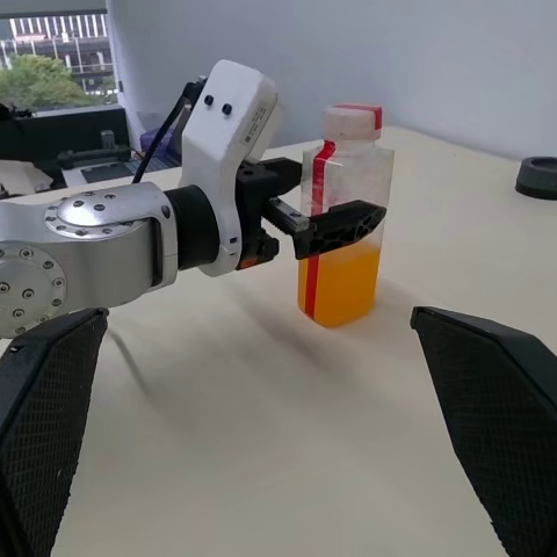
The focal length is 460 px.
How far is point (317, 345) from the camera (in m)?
0.339
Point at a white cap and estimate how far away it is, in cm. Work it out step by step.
Position in the image: (347, 122)
Opposite edges: (324, 122), (381, 122)
Size in pixels = 381 - 324 = 57 px
Actual size: about 3.6 cm
Depth = focal length * actual size / size in pixels = 460 * 3.6 / 57 = 29.1 cm
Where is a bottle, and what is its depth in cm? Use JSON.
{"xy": [347, 171], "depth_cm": 29.6}
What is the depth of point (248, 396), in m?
0.298
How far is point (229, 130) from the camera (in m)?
0.242
